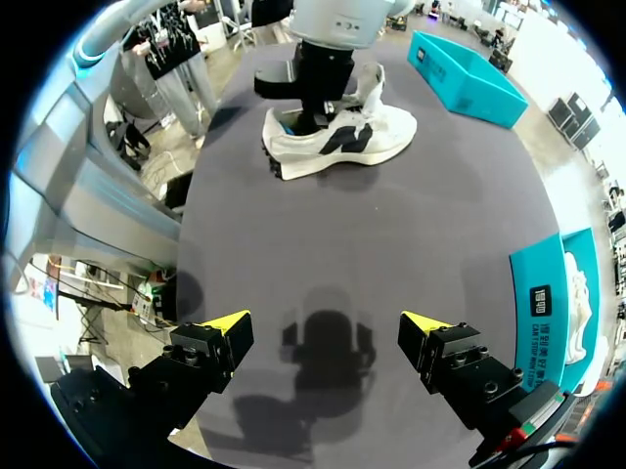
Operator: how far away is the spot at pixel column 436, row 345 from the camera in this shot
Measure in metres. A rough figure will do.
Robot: 0.07
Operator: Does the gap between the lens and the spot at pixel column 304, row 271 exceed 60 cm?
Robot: no
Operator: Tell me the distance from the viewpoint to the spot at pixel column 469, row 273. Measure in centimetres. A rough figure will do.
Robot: 29
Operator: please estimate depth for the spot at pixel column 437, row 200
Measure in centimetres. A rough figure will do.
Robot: 33
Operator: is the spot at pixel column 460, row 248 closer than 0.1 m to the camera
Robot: no
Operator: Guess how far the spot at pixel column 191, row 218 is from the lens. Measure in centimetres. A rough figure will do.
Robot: 33
